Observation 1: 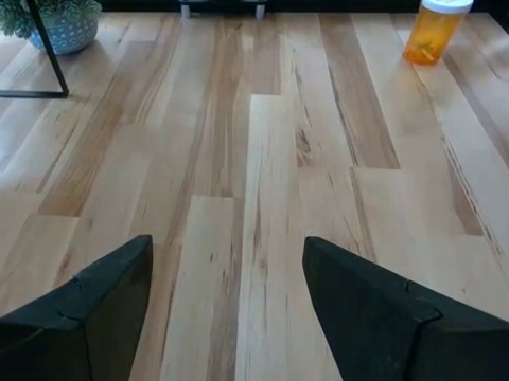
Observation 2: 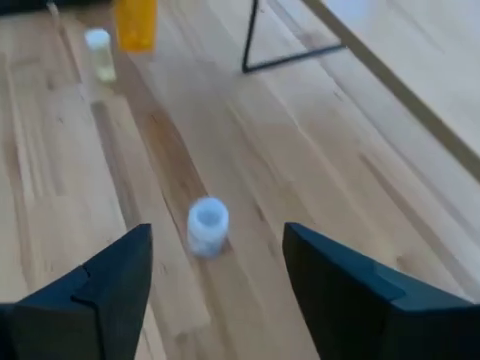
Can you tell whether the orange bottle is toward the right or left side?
Left
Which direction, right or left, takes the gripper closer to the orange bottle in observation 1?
Right
